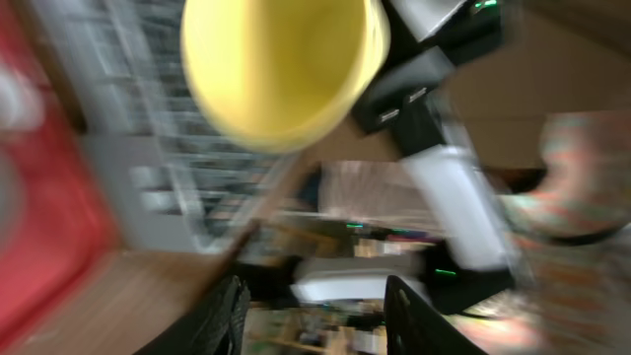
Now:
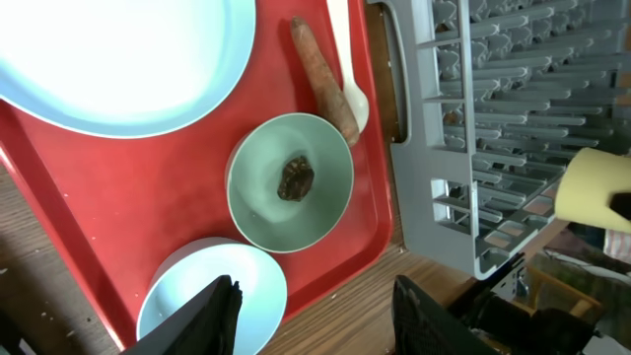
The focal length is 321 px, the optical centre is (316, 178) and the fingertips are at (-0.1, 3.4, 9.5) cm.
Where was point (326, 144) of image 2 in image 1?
out of view
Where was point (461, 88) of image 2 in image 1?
[128, 67]
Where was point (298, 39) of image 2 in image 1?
out of view
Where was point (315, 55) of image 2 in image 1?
out of view
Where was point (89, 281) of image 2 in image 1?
out of view
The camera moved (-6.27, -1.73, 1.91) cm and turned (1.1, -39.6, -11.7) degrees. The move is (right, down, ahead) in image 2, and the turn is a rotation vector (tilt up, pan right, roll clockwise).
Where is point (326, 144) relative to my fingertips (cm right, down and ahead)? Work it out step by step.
In image 1: out of view, so can't triangulate
Depth ≈ 29.8 cm
Right of the camera = (x − centre x) × depth ÷ focal length = (326 − 316) × 29.8 ÷ 321 = 0.9 cm
Down from the camera = (y − centre y) × depth ÷ focal length = (144 − 178) × 29.8 ÷ 321 = -3.2 cm
Offset = (right, down, depth) − fingertips = (0.9, -3.2, 29.8) − (-0.1, 3.4, 9.5) = (1.0, -6.6, 20.3) cm
Is that point where the fingertips would close? no
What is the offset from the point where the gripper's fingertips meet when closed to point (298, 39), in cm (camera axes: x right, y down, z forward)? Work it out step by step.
In image 1: out of view, so can't triangulate
Depth ≈ 27.7 cm
Right of the camera = (x − centre x) × depth ÷ focal length = (298 − 316) × 27.7 ÷ 321 = -1.6 cm
Down from the camera = (y − centre y) × depth ÷ focal length = (39 − 178) × 27.7 ÷ 321 = -12.0 cm
Offset = (right, down, depth) − fingertips = (-1.6, -12.0, 27.7) − (-0.1, 3.4, 9.5) = (-1.5, -15.4, 18.2) cm
Is that point where the fingertips would close? no
